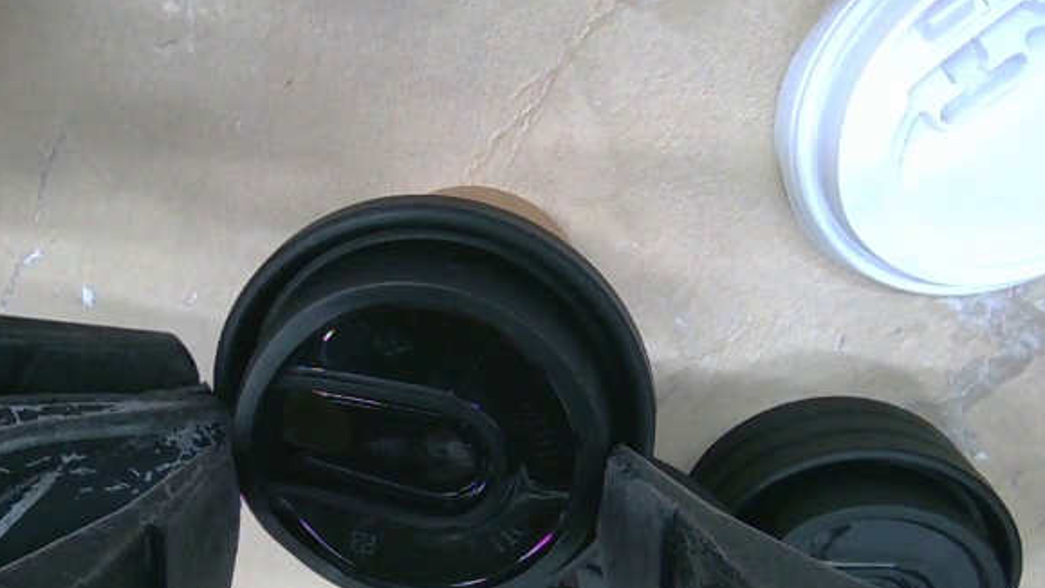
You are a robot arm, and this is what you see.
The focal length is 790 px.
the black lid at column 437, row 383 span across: 76 millimeters
